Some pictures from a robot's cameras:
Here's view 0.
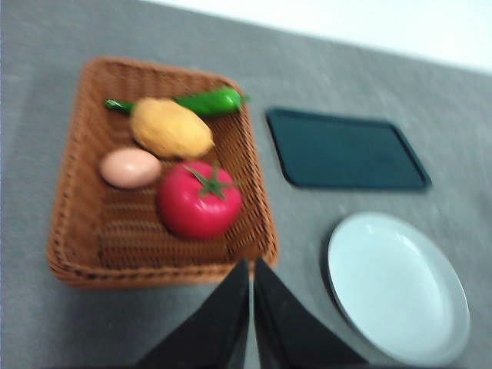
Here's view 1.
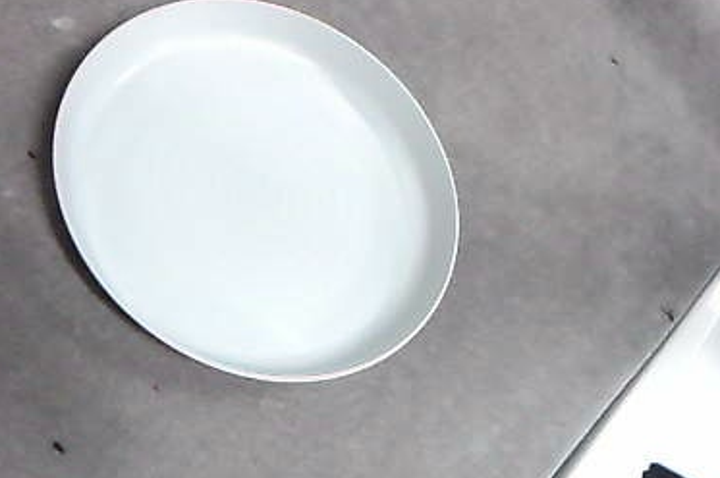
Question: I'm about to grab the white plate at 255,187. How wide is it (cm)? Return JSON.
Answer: {"answer_cm": 18.8}

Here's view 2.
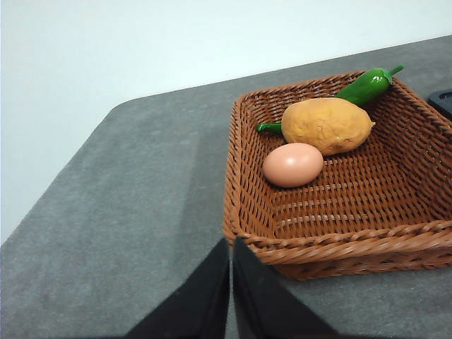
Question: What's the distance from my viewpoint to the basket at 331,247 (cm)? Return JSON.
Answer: {"answer_cm": 18.9}

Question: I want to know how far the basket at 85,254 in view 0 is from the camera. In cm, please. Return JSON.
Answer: {"answer_cm": 31.3}

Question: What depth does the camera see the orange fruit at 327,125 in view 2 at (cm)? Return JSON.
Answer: {"answer_cm": 32.4}

